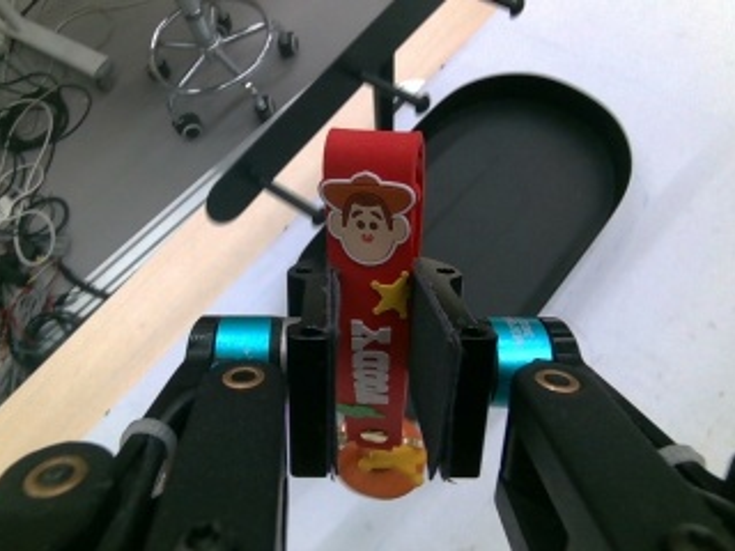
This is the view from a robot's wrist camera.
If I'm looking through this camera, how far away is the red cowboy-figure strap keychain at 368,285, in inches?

~4.0 inches

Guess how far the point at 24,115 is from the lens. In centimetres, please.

~130.8 centimetres

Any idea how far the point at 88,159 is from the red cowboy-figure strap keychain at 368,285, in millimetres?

~1402 millimetres

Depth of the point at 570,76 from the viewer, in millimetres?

~431 millimetres

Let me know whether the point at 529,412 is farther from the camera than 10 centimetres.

No

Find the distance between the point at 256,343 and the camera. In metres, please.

~0.085 metres

